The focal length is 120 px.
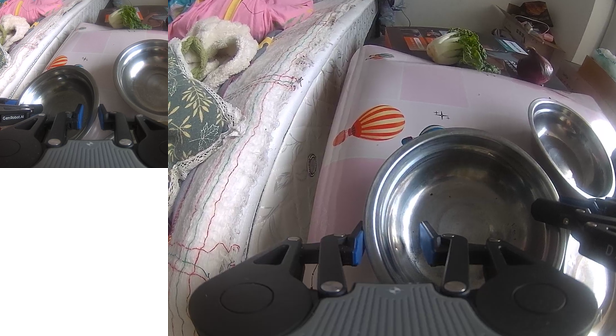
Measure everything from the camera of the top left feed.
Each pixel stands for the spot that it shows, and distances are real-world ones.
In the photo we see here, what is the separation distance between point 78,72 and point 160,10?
2.032 ft

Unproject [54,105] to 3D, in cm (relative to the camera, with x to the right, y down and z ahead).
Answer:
(-5.0, 3.6, 20.1)

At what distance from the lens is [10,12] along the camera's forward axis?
0.478 meters

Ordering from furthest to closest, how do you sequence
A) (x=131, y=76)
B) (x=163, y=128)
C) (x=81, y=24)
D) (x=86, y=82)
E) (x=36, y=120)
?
(x=81, y=24) → (x=131, y=76) → (x=86, y=82) → (x=36, y=120) → (x=163, y=128)

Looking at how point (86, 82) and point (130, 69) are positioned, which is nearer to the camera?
point (86, 82)

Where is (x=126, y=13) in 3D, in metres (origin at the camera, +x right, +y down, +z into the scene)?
(0.153, -0.252, 0.362)

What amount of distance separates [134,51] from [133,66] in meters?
0.029

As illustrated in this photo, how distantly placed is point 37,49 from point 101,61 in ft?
0.845

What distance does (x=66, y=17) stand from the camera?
20.50 inches

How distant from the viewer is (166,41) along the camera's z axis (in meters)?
0.189

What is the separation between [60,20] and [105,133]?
1.660 feet

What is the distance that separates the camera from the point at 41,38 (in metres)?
0.415

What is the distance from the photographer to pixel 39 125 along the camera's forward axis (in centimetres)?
7.4

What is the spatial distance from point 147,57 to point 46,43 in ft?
1.237

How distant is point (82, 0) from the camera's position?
64.5 cm

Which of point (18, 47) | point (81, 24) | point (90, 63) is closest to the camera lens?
point (90, 63)

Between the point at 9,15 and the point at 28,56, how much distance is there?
0.322m

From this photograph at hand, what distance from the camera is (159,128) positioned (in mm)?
66

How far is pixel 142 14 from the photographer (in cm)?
47.2

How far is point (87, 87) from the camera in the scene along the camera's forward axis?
18.4 centimetres

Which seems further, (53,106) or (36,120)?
(53,106)

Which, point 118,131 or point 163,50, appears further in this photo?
point 163,50

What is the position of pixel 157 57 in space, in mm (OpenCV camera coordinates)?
(144, -51, 204)
